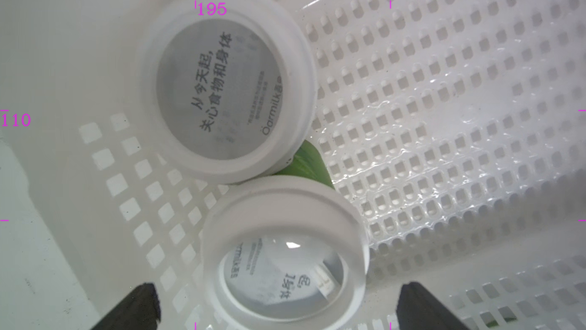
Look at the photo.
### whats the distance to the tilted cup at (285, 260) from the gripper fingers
2.1 cm

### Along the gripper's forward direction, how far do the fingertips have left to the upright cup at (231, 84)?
3.7 cm

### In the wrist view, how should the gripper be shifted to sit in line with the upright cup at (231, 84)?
left: 1.7 cm; up: 5.8 cm

